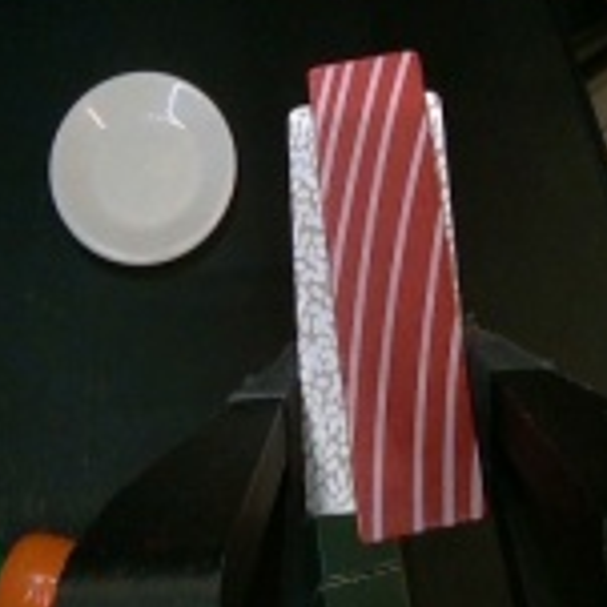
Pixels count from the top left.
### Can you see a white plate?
yep

